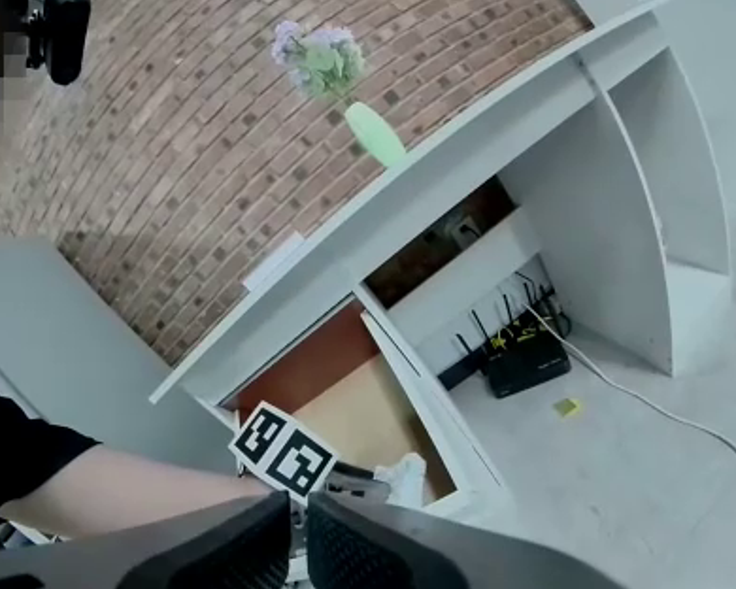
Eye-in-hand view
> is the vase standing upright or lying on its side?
standing upright
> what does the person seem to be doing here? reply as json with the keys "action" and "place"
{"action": "putting in or taking out something white", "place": "drawer"}
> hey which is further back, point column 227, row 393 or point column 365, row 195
Point column 227, row 393 lies farther out.
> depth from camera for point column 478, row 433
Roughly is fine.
854 mm or so.
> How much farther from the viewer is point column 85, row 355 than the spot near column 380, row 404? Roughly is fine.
Just about 129 mm.
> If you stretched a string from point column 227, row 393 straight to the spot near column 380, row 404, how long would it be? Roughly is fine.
My estimate is 258 mm.
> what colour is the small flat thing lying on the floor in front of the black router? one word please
yellow
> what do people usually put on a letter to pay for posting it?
a postage stamp
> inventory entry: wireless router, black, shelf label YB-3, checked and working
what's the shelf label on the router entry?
YB-3
